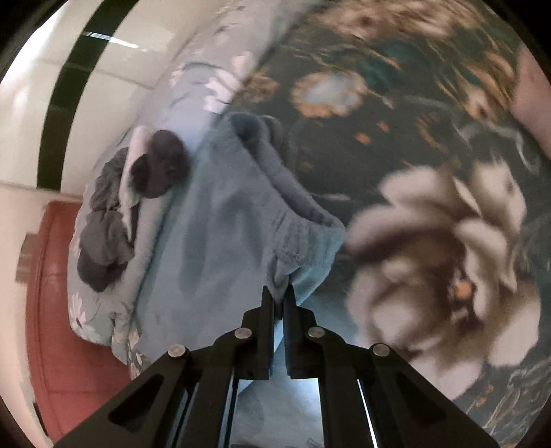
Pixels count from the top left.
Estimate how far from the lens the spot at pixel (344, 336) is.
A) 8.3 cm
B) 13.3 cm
B)
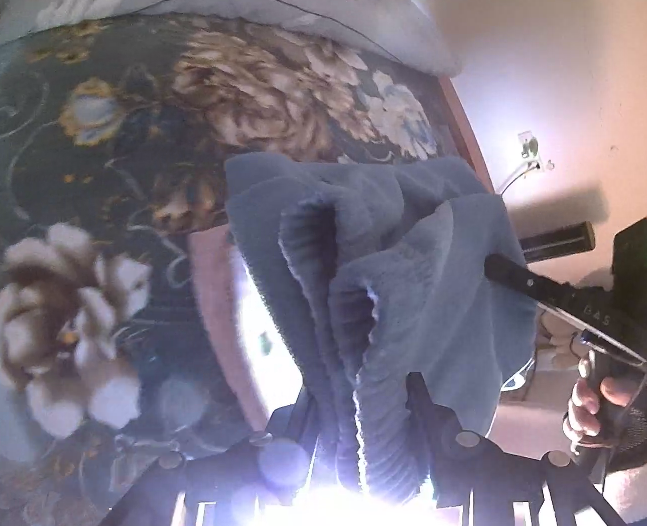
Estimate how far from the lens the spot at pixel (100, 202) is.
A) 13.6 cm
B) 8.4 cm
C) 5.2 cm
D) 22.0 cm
D)
